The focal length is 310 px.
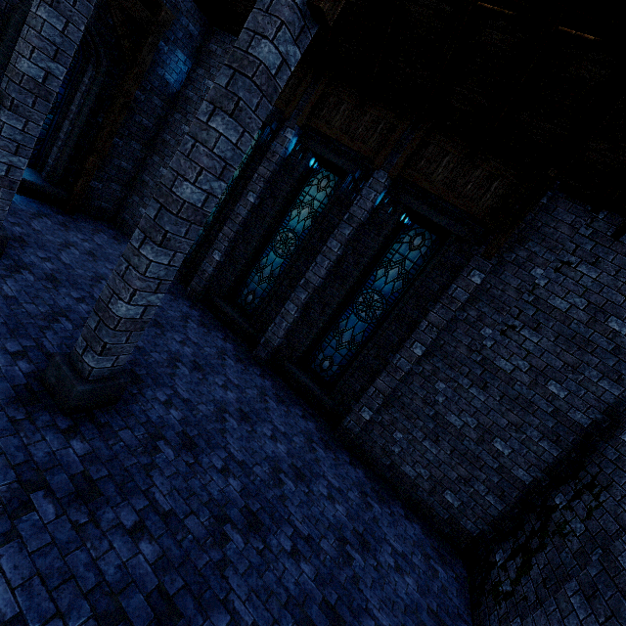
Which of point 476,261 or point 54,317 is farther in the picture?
point 476,261

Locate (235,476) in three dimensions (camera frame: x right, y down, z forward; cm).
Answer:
(-120, 253, 483)

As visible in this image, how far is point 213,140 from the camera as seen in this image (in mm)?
3369

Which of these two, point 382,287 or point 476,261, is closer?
point 476,261

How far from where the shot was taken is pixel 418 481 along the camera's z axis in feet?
22.8

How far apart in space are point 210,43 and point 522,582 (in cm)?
1483

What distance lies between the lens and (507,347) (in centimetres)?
638

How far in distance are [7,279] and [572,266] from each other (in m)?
10.4

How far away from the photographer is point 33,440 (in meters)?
3.57

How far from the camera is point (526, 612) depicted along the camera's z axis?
4488mm

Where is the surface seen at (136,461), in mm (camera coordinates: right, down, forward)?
(-2309, 1938, 4094)

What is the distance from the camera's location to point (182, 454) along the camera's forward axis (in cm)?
461

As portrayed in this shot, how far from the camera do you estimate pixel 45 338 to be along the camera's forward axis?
16.1 ft

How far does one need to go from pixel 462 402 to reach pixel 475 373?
692mm

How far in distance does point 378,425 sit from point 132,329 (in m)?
5.60

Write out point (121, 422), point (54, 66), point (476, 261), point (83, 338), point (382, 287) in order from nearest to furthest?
1. point (83, 338)
2. point (121, 422)
3. point (54, 66)
4. point (476, 261)
5. point (382, 287)

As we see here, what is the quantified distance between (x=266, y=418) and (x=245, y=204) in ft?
19.1

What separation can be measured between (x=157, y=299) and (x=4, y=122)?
4.09 meters

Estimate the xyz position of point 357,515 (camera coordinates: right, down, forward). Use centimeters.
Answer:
(81, 371, 573)

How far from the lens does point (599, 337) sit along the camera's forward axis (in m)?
5.83

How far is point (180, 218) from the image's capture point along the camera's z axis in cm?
360

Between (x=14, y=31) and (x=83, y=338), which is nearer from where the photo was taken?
(x=83, y=338)

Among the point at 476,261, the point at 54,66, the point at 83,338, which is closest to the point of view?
the point at 83,338
